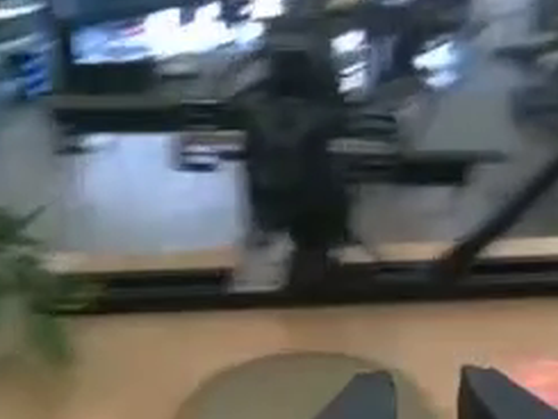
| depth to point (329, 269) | 0.79 m |
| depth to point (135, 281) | 0.82 m |
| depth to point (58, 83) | 1.24 m |
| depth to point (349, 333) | 0.72 m |
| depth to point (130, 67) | 1.26 m |
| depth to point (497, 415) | 0.08 m |
